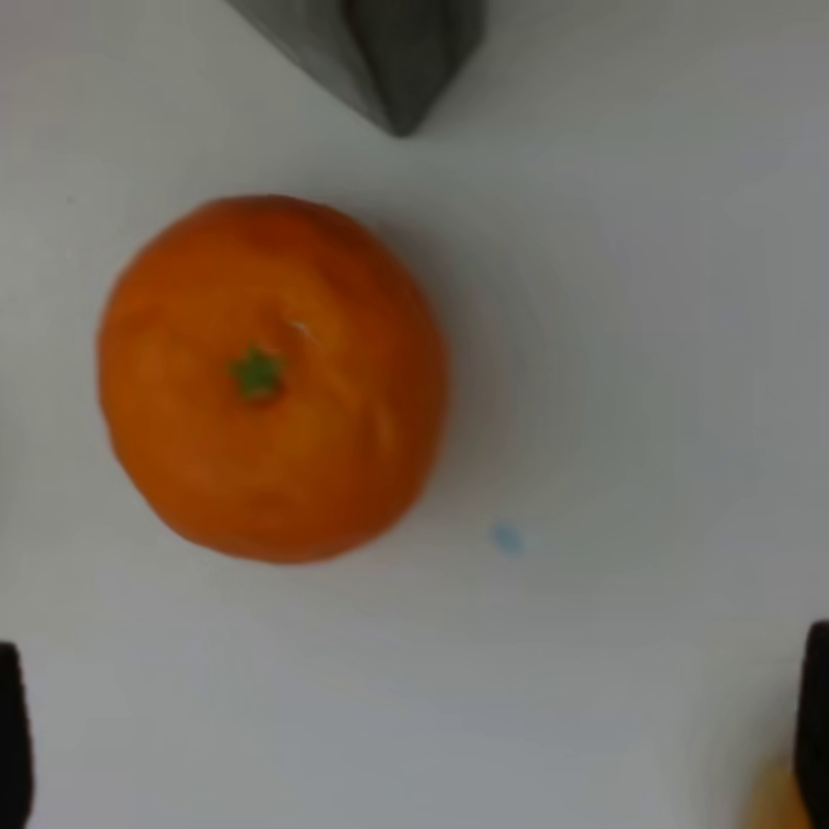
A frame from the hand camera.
gripper approach offset of the fruit near column 272, row 361:
0.086 metres
L/R offset from the fingertips to the fruit near column 272, row 361:
0.024 metres left
